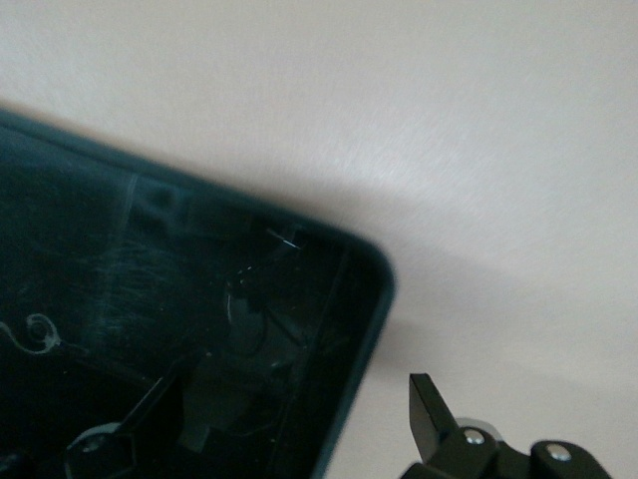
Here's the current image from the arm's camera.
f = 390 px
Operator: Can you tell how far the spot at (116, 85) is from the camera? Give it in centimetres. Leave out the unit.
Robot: 20.4
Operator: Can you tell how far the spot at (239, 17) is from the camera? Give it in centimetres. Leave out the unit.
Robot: 19.6
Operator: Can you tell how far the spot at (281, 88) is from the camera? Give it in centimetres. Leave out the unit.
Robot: 19.8
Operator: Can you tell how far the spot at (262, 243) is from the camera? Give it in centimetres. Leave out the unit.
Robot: 21.0
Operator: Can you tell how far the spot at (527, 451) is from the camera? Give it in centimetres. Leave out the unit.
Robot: 21.3
